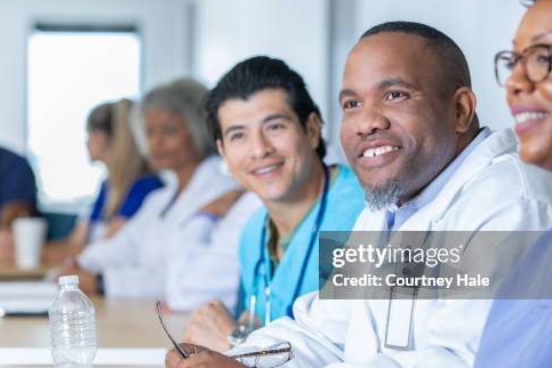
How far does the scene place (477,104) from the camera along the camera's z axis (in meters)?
1.99

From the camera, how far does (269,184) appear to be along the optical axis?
2.62m

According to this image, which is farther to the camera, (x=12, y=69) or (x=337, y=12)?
(x=12, y=69)

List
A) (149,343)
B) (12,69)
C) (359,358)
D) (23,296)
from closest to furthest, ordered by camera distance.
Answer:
1. (359,358)
2. (149,343)
3. (23,296)
4. (12,69)

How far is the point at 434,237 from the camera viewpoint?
1.85 metres

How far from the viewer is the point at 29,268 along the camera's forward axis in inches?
180

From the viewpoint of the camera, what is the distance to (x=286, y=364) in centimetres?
205

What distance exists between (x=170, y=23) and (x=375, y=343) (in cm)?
1088

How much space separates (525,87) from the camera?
1.45 metres

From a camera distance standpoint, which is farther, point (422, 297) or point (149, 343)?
point (149, 343)

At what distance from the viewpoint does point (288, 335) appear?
215 centimetres

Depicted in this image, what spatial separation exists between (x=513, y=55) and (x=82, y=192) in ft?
36.1

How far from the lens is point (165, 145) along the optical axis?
4.10 m

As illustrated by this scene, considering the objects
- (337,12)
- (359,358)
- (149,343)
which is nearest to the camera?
(359,358)

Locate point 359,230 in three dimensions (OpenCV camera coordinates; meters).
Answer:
(0.16, 0.09, 2.16)

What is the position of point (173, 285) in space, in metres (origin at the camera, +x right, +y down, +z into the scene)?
(-0.30, 0.29, 3.35)

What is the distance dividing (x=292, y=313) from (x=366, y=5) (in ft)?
18.3

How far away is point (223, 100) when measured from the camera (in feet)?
8.84

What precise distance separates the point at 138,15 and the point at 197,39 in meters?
0.67

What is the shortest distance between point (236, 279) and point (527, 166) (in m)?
1.58

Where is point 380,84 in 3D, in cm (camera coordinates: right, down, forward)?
(17, -17, 194)

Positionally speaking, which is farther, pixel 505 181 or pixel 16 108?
pixel 16 108

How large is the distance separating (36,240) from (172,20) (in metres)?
8.14
